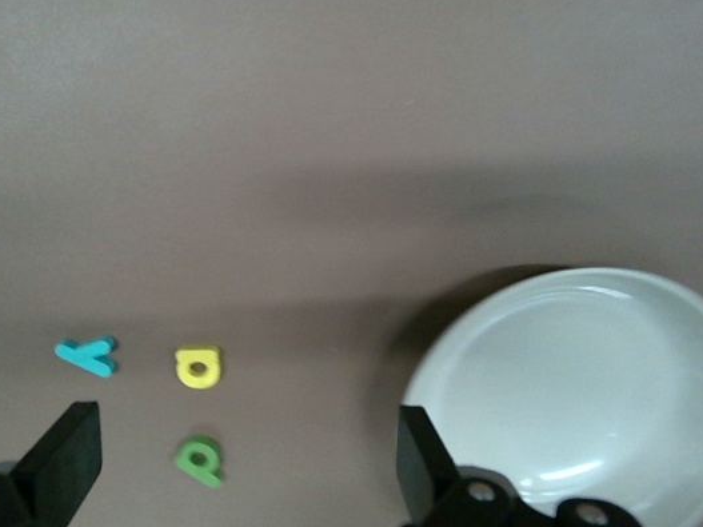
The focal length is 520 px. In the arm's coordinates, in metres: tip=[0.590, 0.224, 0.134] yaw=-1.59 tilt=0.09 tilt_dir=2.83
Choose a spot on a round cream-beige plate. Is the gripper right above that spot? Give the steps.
Round cream-beige plate: at (578, 375)
Going straight down, the gripper lands at: (272, 285)
Error right in the image ≈ 0.181 m
Error up in the image ≈ -0.056 m
Image right, in the arm's axes = (cos(yaw), sin(yaw)) = (cos(-1.59), sin(-1.59)) = (-0.019, -1.000)
Image up, in the arm's axes = (-sin(yaw), cos(yaw)) = (1.000, -0.019)
Move = error right × image right + error up × image up = 0.181 × (-0.019, -1.000) + (-0.056) × (1.000, -0.019) = (-0.059, -0.180) m
Target = tip + move = (0.590, 0.224) + (-0.059, -0.180) = (0.531, 0.044) m
Distance to move = √((-0.059)² + (-0.180)²) = 0.189 m
Lined up (within 0.02 m)? 0.189 ≥ 0.02, so no
